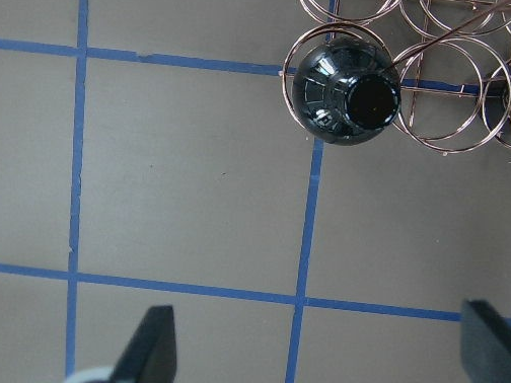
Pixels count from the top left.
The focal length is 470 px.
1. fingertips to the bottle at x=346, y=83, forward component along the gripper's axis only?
71mm.
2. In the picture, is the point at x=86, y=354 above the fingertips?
No.
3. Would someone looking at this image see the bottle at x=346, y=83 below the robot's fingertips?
No.
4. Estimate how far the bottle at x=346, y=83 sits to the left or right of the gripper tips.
Probably 19mm to the right.
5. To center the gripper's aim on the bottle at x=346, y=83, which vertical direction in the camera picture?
Up.
